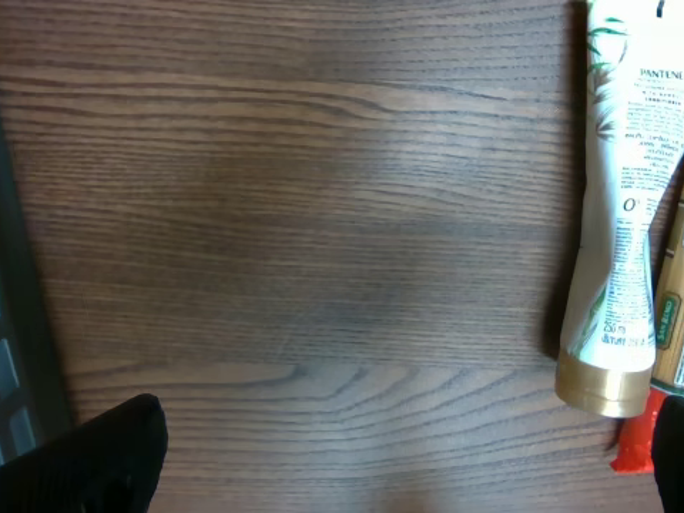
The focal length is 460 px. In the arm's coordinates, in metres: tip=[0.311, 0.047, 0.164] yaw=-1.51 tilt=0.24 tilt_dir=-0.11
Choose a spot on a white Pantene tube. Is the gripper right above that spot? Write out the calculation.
White Pantene tube: pixel (654, 40)
Spot straight below the gripper: (388, 251)
Offset right in the image: about 0.126 m
Offset up in the image: about 0.110 m
Image right, in the arm's axes = (cos(yaw), sin(yaw)) = (cos(-1.51), sin(-1.51)) = (0.061, -0.998)
Image up, in the arm's axes = (-sin(yaw), cos(yaw)) = (0.998, 0.061)
Move = offset right * image right + offset up * image up = 0.126 * (0.061, -0.998) + 0.110 * (0.998, 0.061) = (0.117, -0.119) m
New position = tip + move = (0.311, 0.047) + (0.117, -0.119) = (0.428, -0.072) m
Distance to move = sqrt(0.117^2 + (-0.119)^2) = 0.167 m
Lined up (within 0.02 m)? 0.167 >= 0.02, so no
